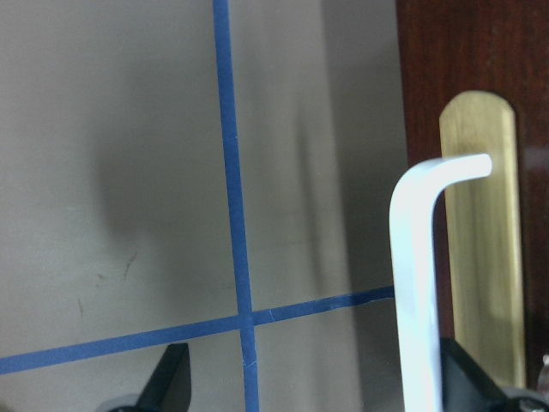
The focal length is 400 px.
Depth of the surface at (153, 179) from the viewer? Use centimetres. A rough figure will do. 25
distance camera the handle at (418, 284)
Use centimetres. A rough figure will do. 13
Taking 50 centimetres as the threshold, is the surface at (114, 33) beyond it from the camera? no
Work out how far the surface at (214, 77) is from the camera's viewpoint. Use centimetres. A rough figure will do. 26
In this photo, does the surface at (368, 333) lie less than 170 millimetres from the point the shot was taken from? no
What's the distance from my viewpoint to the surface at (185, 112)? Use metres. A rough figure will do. 0.25
